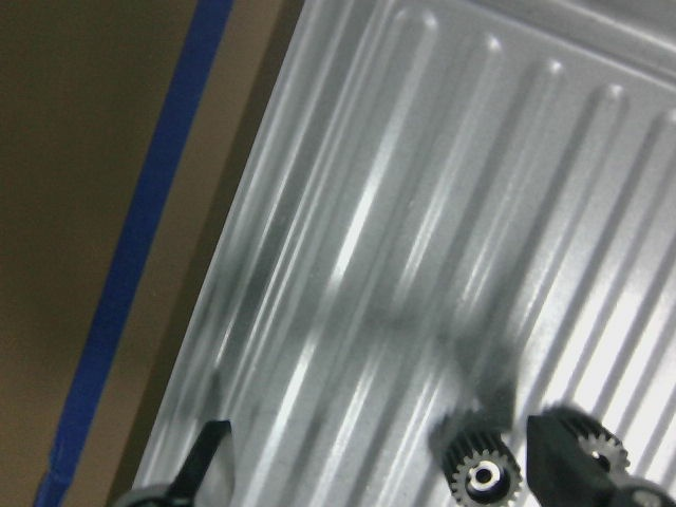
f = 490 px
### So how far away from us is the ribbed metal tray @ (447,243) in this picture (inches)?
5.8

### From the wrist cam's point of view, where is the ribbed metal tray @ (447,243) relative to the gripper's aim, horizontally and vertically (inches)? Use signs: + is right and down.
(+0.8, -2.4)

